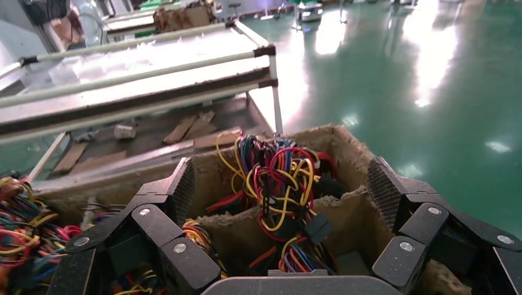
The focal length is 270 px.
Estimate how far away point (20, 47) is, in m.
1.614
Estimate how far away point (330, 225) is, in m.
0.216
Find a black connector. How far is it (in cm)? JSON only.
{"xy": [317, 227], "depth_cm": 21.1}
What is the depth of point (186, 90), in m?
0.890
